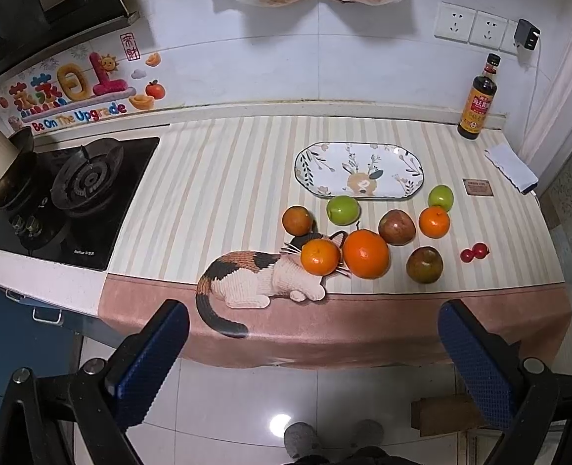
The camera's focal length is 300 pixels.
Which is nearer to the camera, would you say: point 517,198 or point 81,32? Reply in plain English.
Point 81,32, by the look of it.
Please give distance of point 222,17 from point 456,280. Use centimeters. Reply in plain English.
Roughly 71.7 centimeters.
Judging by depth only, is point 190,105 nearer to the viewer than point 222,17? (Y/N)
N
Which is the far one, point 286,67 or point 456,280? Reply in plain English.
I think point 286,67.
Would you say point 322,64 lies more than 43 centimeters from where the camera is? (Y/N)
Y
